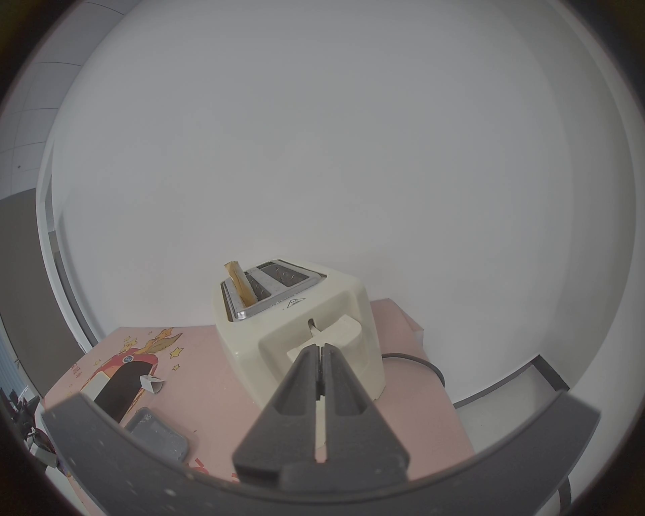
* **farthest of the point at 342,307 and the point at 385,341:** The point at 385,341
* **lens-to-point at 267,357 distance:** 9.7 cm
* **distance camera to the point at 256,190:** 31.2 cm
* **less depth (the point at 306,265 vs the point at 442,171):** The point at 306,265
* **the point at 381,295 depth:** 37.7 cm
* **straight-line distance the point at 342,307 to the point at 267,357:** 6.3 cm
